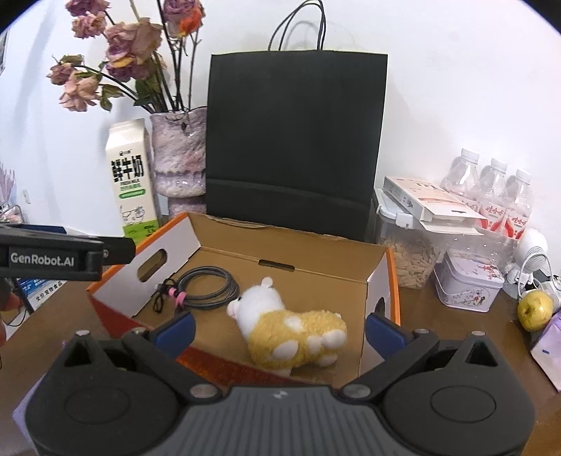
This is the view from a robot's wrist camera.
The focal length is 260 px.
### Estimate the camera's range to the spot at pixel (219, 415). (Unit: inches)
1.8in.

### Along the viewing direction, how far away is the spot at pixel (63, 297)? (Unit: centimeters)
30.8cm.

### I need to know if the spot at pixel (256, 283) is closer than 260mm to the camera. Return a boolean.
False

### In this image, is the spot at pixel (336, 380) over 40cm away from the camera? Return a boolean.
False

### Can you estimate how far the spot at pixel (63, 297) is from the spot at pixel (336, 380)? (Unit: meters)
0.421m.

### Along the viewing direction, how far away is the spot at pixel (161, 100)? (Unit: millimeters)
321mm.

